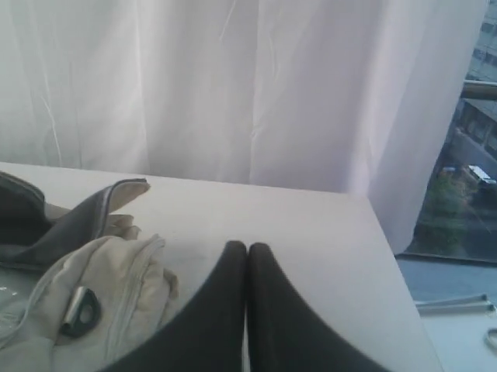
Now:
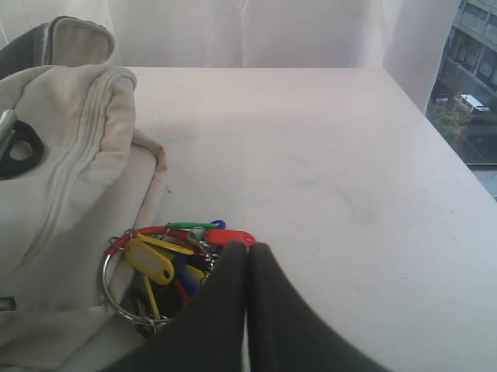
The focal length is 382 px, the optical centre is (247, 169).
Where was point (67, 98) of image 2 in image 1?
[118, 266]
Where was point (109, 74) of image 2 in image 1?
[149, 249]
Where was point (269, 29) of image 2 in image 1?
[274, 153]
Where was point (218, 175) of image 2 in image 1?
hidden
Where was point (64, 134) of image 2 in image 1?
[113, 295]
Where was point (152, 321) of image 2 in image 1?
out of view
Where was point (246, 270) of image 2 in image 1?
on the gripper
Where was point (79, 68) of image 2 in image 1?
[129, 243]
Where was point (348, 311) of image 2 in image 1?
out of view
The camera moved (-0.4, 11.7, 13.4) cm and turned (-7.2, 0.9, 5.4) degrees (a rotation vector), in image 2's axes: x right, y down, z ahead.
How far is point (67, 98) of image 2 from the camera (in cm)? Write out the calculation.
Match in image 1: (118, 266)
Lens distortion: small
With the camera's turn undone = (118, 266) rotated by (7.2, -0.9, -5.4) degrees = (122, 228)
Disparity in y = 228 − 98 = 130 px
Pixels from centre = 228 − 169 = 59 px
Depth = (focal length × move down − pixels from centre × move ahead) ÷ disparity = (382 × 11.7 − 59 × 13.4) ÷ 130 = (4469.4 − 790.6) ÷ 130 = 3678.8 ÷ 130 = 28.3 cm
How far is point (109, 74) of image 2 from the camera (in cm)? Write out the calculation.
Match in image 1: (149, 249)
Lens distortion: small
With the camera's turn undone = (149, 249) rotated by (7.2, -0.9, -5.4) degrees = (150, 209)
Disparity in y = 209 − 74 = 135 px
Pixels from centre = 209 − 169 = 40 px
Depth = (focal length × move down − pixels from centre × move ahead) ÷ disparity = (382 × 11.7 − 40 × 13.4) ÷ 135 = (4469.4 − 536) ÷ 135 = 3933.4 ÷ 135 = 29.1 cm
